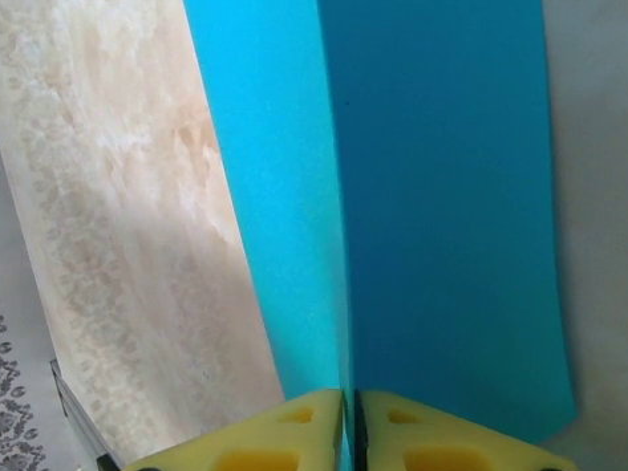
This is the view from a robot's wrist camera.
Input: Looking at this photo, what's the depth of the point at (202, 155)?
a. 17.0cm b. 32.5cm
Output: a. 17.0cm
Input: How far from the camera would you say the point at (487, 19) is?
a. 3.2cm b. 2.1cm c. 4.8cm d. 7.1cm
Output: d. 7.1cm
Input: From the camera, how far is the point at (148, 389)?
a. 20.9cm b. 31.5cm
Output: b. 31.5cm
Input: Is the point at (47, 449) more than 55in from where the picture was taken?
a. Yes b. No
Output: b. No
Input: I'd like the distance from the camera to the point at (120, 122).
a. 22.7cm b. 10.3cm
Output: a. 22.7cm
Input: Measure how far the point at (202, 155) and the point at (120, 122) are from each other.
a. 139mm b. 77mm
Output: b. 77mm
